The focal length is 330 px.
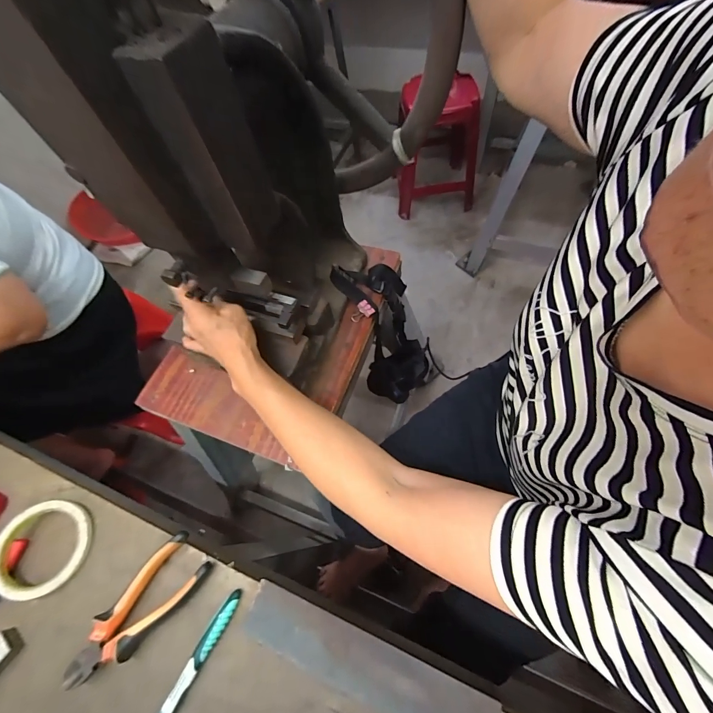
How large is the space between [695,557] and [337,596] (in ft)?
2.617

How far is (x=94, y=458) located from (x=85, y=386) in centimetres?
25.5

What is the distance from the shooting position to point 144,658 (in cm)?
34.2

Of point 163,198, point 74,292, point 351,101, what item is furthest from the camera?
point 74,292

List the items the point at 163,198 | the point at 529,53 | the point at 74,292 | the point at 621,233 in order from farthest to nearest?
the point at 74,292 → the point at 529,53 → the point at 163,198 → the point at 621,233

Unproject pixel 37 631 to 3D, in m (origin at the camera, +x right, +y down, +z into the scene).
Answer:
(-0.344, 0.296, 0.365)

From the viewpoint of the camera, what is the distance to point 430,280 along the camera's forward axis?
1341mm

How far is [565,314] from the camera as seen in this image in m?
0.288

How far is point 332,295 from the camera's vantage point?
533mm

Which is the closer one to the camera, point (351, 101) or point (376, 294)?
point (351, 101)

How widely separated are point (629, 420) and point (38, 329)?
0.836 meters

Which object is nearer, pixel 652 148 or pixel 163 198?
pixel 652 148

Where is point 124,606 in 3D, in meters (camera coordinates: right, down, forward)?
(-0.240, 0.258, 0.349)

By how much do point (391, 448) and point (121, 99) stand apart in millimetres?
521

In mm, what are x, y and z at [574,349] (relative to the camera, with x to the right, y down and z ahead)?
(165, -6, 249)

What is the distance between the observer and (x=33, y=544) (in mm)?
407

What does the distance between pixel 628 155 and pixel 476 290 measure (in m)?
1.121

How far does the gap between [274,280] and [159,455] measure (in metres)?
1.010

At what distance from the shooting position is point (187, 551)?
0.383 meters

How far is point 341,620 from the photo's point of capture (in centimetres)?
33.6

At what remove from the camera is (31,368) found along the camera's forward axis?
0.744 m

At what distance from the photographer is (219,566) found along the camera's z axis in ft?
1.229

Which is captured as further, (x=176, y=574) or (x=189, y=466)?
(x=189, y=466)
